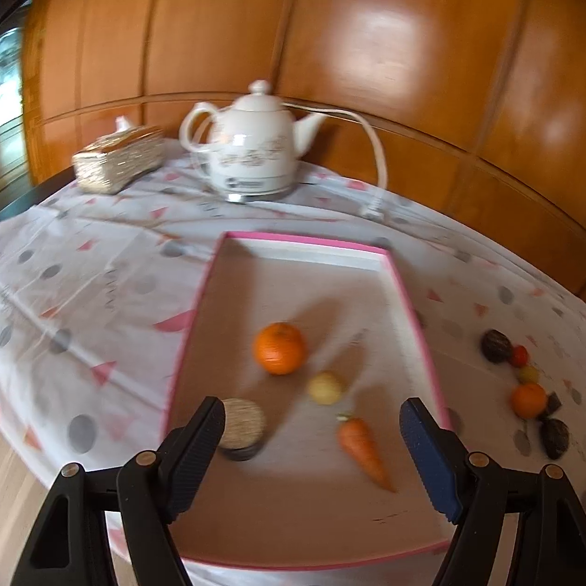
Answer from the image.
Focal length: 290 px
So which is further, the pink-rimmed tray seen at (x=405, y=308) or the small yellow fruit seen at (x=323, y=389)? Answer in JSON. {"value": "pink-rimmed tray"}
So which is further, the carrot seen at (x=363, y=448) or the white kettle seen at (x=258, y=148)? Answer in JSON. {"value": "white kettle"}
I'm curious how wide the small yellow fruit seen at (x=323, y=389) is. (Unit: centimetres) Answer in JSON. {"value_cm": 2.5}
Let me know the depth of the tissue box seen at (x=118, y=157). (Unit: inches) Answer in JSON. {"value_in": 14.4}
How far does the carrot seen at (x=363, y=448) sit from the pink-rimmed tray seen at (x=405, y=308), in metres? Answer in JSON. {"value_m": 0.142}
